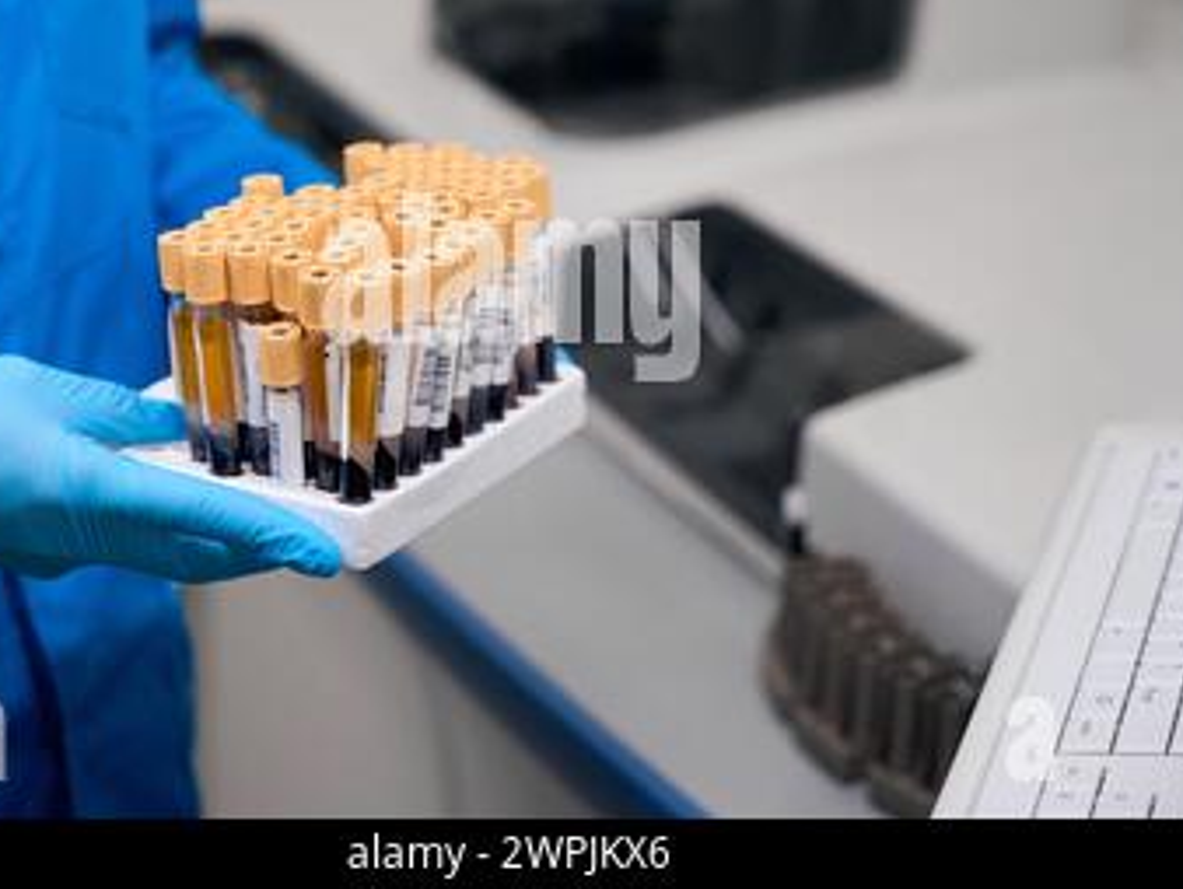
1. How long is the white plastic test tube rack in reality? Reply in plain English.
It comes to about 17.1 centimetres.
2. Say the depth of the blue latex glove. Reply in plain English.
Depth: 103.8 centimetres.
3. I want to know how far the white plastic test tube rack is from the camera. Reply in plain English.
About 108.9 centimetres from the camera.
